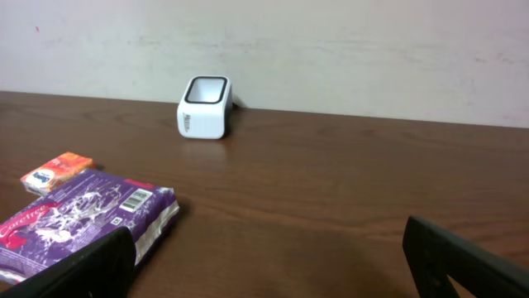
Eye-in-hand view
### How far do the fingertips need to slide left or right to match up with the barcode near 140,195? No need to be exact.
Maybe 0.13 meters left.

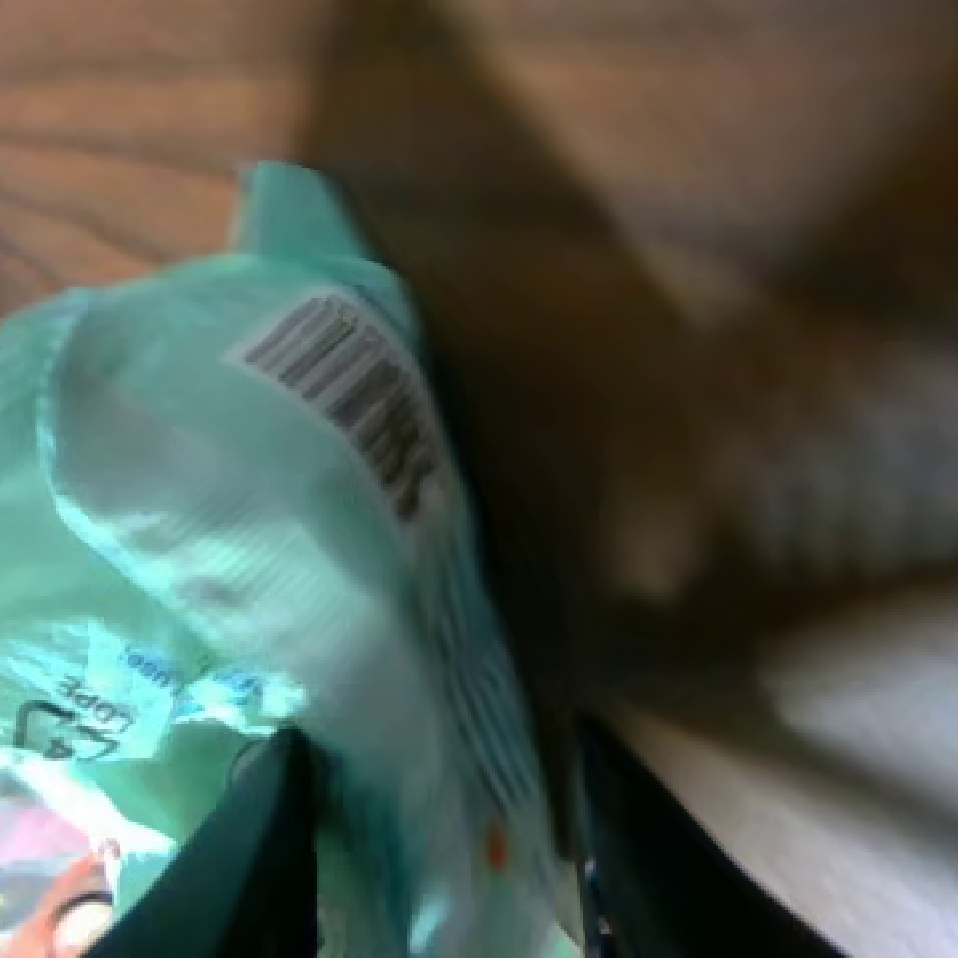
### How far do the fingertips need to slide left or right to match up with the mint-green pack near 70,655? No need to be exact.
Maybe 0.03 meters left.

